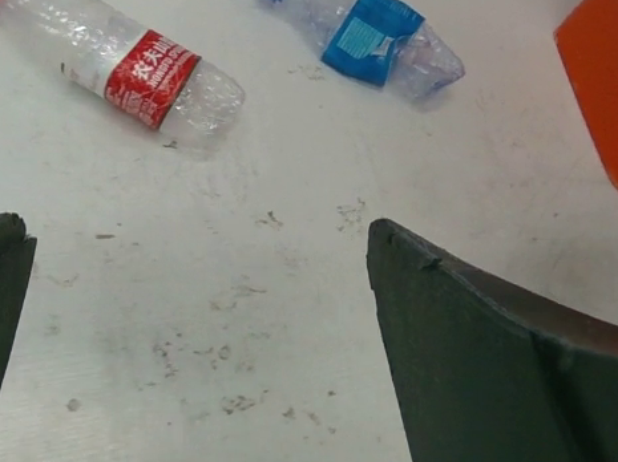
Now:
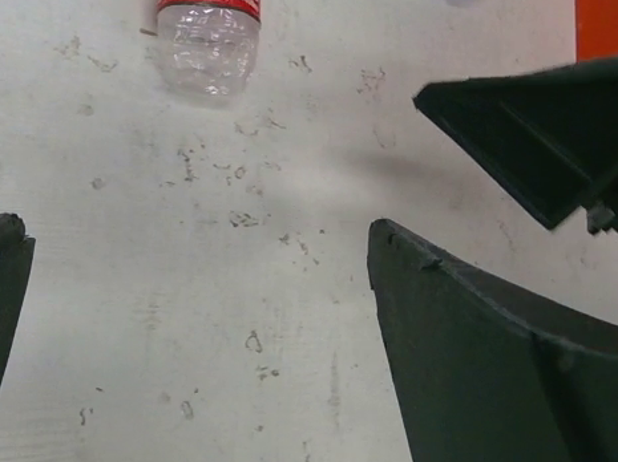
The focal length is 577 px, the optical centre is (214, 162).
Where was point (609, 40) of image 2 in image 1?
[612, 90]
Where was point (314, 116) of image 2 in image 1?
[296, 269]
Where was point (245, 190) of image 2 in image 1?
[234, 370]
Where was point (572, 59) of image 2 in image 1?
[579, 122]
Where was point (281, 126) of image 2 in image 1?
[261, 291]
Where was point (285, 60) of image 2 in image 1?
[252, 221]
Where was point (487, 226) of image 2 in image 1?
hidden
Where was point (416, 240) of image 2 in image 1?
on the gripper
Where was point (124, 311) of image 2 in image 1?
out of view
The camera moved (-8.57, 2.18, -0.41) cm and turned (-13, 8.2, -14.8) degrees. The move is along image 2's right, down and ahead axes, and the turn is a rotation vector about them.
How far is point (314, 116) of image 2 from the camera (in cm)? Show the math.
Match in image 1: (296, 269)
Lens distortion: small
Without the rotation = (296, 269) rotated by (13, -8.2, 14.8) degrees = (200, 144)
Parallax in x = 200 - 314 = -114 px
Pixels from centre = 200 - 214 = -14 px
Depth = (focal length × move right - pixels from centre × move ahead) / parallax = (577 × (-8.57) - (-14) × (-0.41)) / (-114) = (-4944.89 - 5.74) / (-114) = -4950.63 / (-114) = 43.4 cm
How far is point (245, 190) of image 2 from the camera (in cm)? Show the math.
Match in image 1: (234, 370)
Lens distortion: small
Without the rotation = (234, 370) rotated by (13, -8.2, 14.8) degrees = (118, 222)
Parallax in x = 118 - 245 = -127 px
Pixels from centre = 118 - 214 = -96 px
Depth = (focal length × move right - pixels from centre × move ahead) / parallax = (577 × (-8.57) - (-96) × (-0.41)) / (-127) = (-4944.89 - 39.36) / (-127) = -4984.25 / (-127) = 39.2 cm
